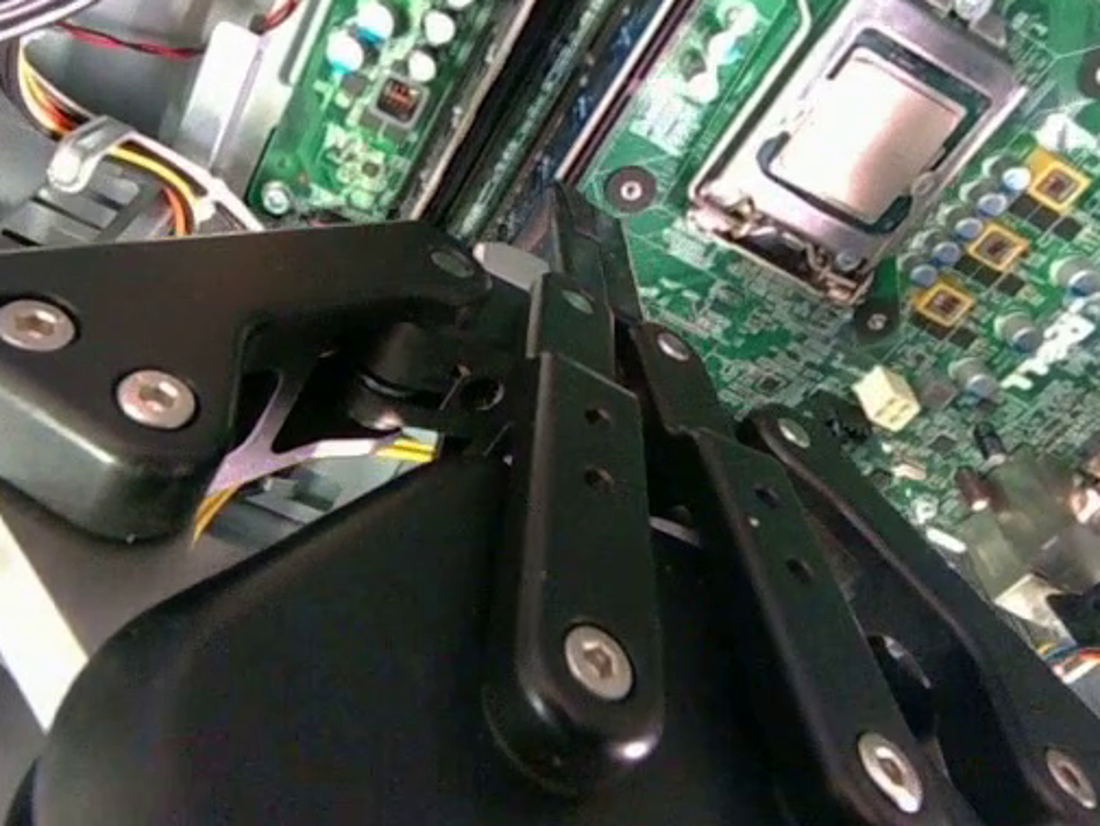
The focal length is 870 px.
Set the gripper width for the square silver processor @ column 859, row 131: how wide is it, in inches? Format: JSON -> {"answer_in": 2.6}
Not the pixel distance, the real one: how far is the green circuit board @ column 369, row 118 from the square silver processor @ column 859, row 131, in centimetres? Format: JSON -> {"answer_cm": 11.0}
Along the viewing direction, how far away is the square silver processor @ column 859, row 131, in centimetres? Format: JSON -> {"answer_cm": 19.1}
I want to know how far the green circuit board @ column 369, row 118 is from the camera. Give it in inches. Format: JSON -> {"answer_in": 7.8}
